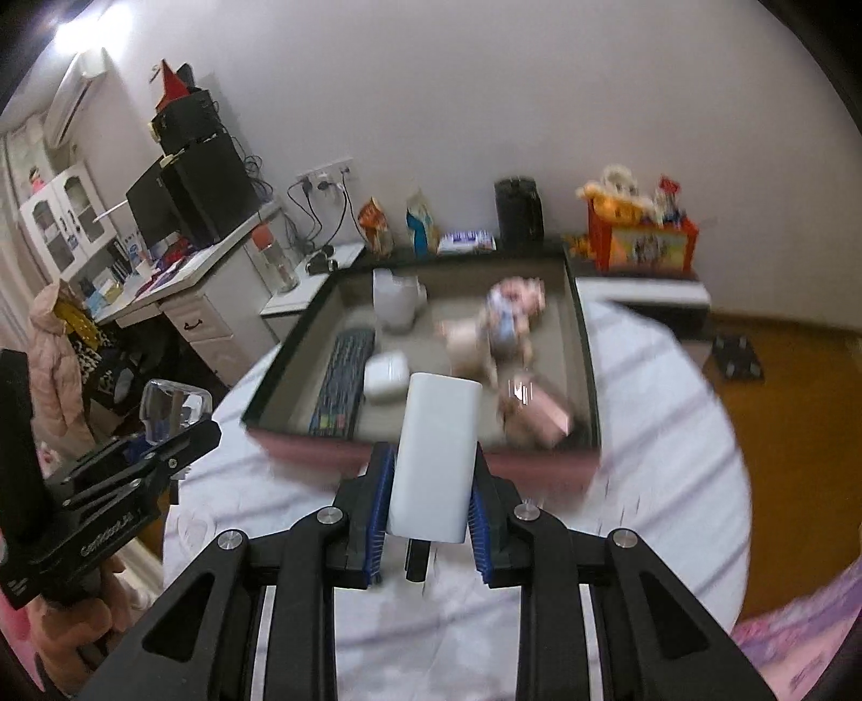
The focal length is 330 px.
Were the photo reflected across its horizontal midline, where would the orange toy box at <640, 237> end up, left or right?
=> Right.
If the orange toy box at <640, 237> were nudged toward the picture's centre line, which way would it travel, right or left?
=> Left.
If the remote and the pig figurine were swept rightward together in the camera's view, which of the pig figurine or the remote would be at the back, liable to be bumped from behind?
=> The remote.
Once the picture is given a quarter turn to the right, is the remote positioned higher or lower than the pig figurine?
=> Higher.
